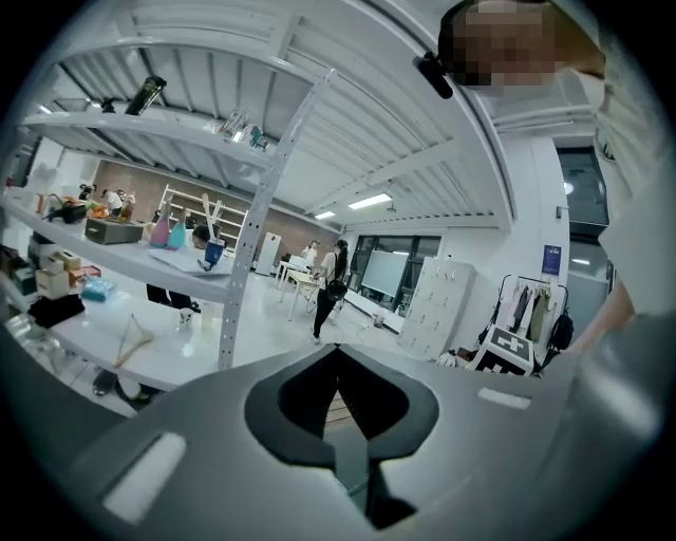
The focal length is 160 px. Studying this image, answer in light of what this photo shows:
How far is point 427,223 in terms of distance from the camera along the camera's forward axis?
3.426 meters

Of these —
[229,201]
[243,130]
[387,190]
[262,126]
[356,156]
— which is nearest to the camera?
[243,130]

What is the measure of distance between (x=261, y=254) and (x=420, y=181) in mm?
4881

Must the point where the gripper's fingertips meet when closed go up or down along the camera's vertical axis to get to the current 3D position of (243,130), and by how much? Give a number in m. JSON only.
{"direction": "up", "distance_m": 0.478}

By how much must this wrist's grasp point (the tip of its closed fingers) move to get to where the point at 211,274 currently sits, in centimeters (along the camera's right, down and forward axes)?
(-40.1, -3.3, 31.2)

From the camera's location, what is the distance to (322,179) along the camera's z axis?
3.166 metres

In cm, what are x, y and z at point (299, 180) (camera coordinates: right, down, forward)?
(-90.9, -205.0, 341.6)

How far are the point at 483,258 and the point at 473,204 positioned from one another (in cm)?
99.4

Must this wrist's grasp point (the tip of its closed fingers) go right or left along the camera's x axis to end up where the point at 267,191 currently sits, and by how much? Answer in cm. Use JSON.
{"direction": "left", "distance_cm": 21.2}

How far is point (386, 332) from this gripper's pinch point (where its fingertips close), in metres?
3.774

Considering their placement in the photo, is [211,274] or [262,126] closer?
[211,274]

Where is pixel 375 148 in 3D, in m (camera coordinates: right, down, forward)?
(0.518, -1.666, 1.900)

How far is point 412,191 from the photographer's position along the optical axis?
266.4 cm

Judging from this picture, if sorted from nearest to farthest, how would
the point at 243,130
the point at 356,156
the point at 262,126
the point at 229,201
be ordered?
the point at 243,130, the point at 262,126, the point at 356,156, the point at 229,201

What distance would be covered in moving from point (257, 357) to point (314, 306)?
7.659 ft

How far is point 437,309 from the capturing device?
248.6 cm

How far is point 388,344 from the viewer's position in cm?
275.0

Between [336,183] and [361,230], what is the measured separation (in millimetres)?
2018

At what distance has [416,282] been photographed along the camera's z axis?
12.266 feet

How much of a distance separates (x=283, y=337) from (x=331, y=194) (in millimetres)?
3402

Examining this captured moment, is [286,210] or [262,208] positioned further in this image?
[286,210]

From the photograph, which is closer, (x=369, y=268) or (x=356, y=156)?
(x=356, y=156)

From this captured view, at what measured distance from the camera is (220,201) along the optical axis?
4.057m

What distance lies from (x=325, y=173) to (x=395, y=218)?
7.342 ft

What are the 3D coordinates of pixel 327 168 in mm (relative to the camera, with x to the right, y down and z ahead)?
(-195, -1863, 2719)

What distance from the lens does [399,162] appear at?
196.7 cm

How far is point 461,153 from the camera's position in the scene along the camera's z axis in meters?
1.252
